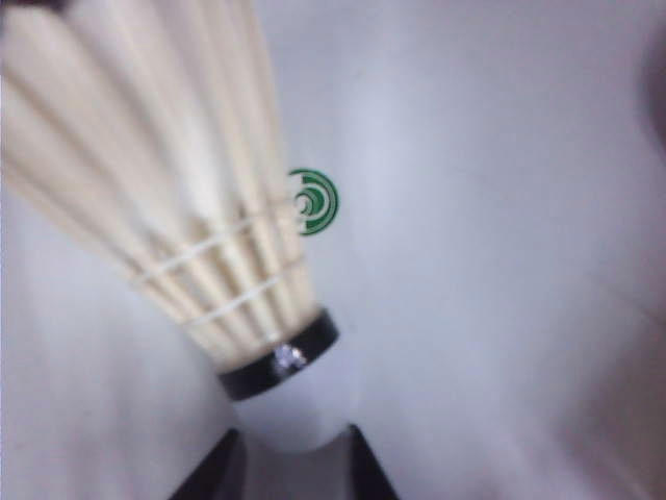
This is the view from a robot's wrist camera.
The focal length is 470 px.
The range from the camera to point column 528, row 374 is 11cm.
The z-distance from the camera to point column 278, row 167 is 12cm.
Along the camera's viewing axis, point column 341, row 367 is 11cm out.
